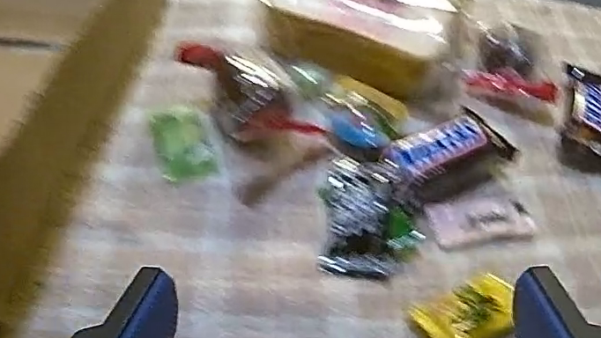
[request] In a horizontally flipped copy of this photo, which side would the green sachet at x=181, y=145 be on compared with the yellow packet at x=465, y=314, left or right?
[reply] Right.
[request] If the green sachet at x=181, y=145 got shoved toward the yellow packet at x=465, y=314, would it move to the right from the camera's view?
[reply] Yes.
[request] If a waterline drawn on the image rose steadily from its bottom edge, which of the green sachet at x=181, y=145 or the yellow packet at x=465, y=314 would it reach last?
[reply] The green sachet.
